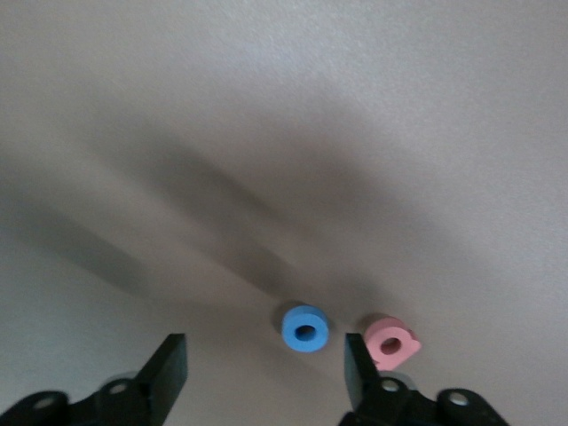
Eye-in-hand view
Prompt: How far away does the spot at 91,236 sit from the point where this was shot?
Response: 17.3 centimeters.

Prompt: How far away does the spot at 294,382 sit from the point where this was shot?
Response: 20.2 centimeters.

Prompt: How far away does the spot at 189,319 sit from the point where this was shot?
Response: 18.8 centimeters.

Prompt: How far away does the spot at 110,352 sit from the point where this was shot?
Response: 19.7 centimeters.

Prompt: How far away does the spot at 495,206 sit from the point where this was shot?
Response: 16.2 centimeters.

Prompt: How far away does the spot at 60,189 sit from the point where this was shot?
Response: 16.5 centimeters.

